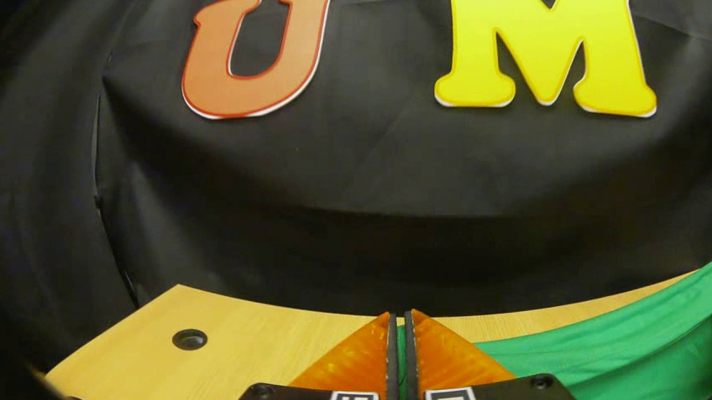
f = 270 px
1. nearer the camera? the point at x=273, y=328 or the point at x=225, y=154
point at x=273, y=328
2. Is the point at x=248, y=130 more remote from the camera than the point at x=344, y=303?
no
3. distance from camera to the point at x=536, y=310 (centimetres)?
31.4
